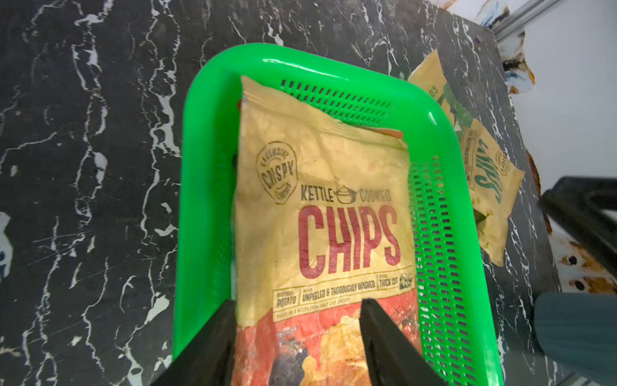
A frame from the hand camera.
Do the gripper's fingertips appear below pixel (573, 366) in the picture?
no
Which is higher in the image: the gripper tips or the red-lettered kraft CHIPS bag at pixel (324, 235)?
the red-lettered kraft CHIPS bag at pixel (324, 235)
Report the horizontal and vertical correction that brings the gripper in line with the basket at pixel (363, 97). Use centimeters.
right by 6 centimetres / up by 7 centimetres
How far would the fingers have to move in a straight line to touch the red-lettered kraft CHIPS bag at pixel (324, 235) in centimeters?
9 centimetres
